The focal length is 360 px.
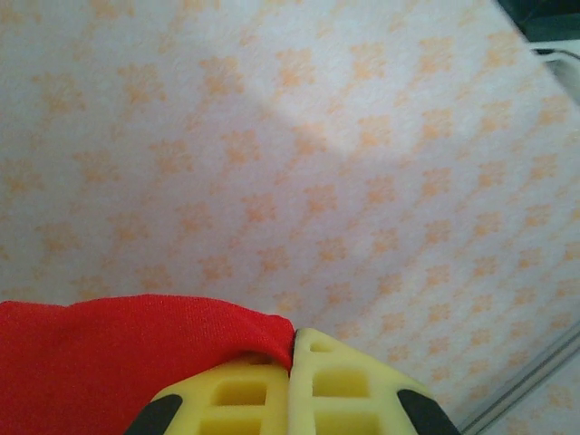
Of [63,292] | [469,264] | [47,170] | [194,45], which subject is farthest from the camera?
[469,264]

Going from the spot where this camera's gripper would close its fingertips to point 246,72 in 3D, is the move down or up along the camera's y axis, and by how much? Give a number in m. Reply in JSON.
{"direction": "up", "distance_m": 0.216}

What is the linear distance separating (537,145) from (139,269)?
650mm

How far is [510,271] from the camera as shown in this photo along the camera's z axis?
67.8 cm

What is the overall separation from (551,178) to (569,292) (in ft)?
0.970

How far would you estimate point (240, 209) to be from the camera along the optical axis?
20.52 inches

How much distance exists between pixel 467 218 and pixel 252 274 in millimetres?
375

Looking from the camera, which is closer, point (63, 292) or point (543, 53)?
point (63, 292)

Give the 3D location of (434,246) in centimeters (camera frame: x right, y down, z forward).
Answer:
(26.0, 5.0, 62.0)

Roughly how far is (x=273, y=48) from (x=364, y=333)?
1.724ft

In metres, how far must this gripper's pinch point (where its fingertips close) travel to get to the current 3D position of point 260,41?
0.416

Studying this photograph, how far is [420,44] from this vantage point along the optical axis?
1.510ft

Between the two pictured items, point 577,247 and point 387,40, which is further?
point 577,247

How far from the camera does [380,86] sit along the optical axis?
0.477m

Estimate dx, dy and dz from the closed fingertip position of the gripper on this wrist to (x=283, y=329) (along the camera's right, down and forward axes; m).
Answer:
(-0.002, -0.007, -0.006)

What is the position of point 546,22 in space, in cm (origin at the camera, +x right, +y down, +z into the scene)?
(189.8, -142.5, 257.0)

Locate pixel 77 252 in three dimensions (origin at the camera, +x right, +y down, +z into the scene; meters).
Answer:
(-0.296, 0.048, 0.504)

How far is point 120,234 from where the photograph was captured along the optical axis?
1.654ft

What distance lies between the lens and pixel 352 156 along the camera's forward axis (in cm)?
51.6

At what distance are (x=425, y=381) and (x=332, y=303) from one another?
13.72 inches

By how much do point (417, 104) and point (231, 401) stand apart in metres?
0.507

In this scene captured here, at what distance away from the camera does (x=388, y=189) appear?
1.811 feet

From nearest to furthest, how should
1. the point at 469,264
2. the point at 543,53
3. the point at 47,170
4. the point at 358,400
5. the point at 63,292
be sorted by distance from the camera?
1. the point at 358,400
2. the point at 47,170
3. the point at 63,292
4. the point at 469,264
5. the point at 543,53

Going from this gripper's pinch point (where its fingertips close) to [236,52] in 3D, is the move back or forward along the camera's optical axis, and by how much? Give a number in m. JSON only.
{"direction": "forward", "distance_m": 0.333}

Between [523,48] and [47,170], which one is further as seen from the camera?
[523,48]

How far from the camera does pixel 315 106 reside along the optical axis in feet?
1.555

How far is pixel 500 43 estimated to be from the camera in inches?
18.67
